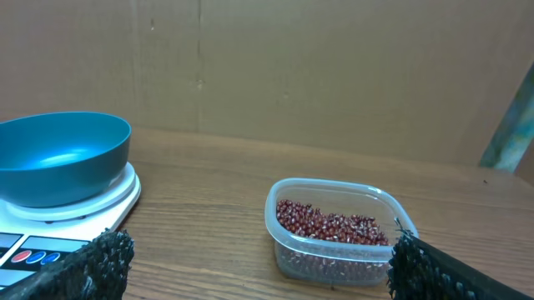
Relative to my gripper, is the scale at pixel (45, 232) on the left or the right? Left.
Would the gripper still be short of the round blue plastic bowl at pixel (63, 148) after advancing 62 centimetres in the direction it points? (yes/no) No.
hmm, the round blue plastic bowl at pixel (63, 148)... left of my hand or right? Left.
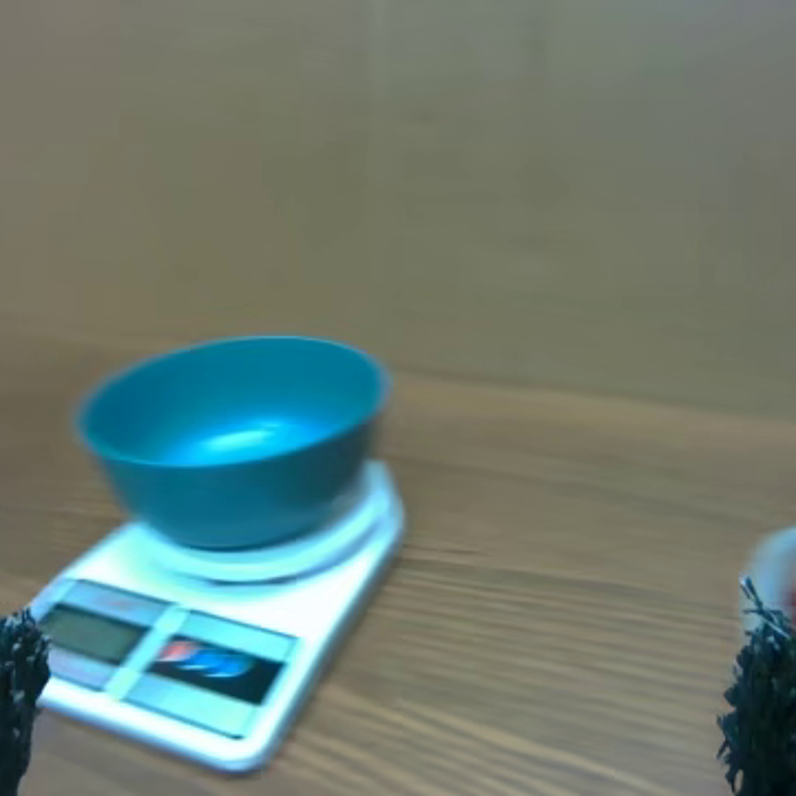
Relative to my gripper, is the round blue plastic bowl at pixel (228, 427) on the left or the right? Left.
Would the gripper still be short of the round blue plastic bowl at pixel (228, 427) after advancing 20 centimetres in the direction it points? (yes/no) Yes.
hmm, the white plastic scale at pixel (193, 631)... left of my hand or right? Left.
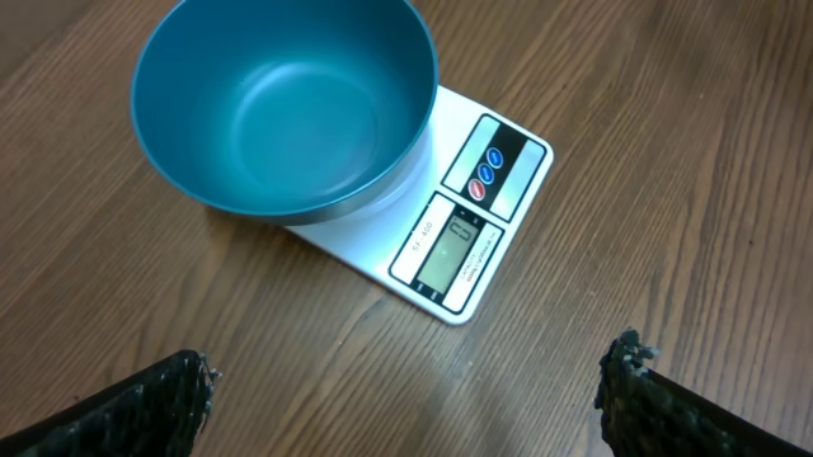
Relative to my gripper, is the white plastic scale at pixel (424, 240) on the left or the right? Right.
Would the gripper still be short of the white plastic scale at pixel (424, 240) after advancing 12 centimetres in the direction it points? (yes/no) Yes.
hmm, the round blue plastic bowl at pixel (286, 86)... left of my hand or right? Left.
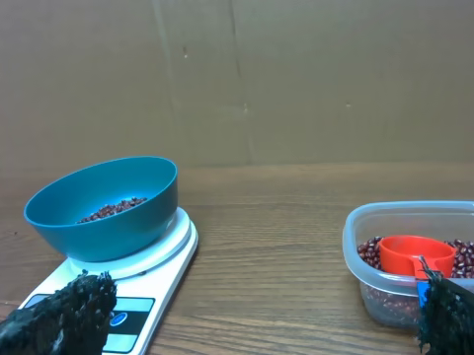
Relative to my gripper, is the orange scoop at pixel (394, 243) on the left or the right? Right.
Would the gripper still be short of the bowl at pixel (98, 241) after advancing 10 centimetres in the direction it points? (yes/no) Yes.
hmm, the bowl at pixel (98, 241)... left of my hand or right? Left.
